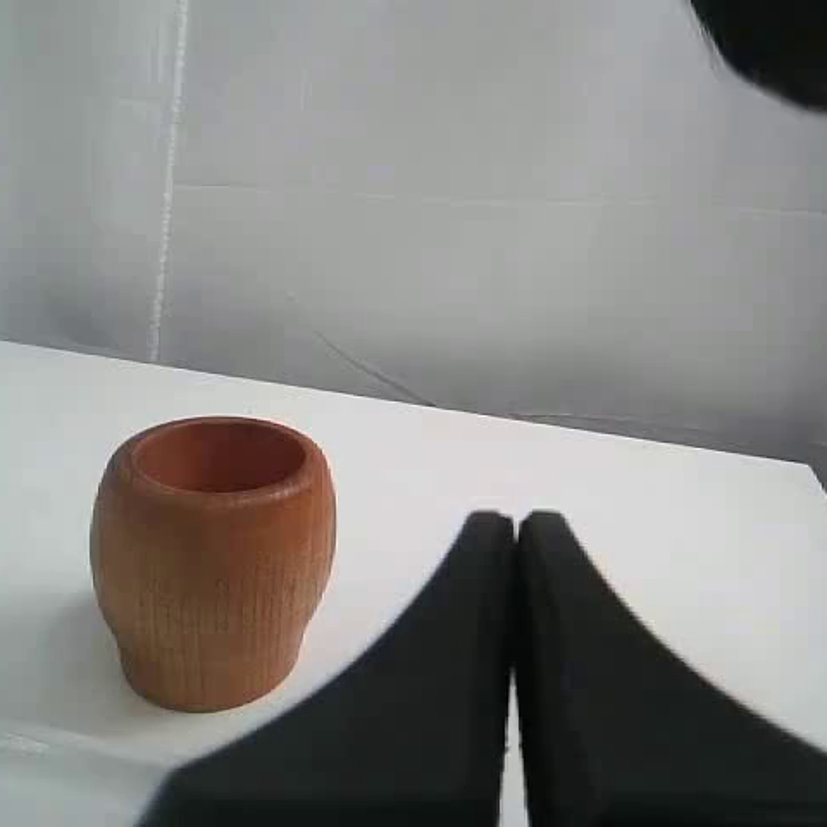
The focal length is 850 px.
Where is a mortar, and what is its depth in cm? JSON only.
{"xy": [214, 559], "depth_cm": 35.1}
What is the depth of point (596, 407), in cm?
82.8
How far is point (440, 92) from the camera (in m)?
0.742
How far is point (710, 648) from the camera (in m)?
0.480
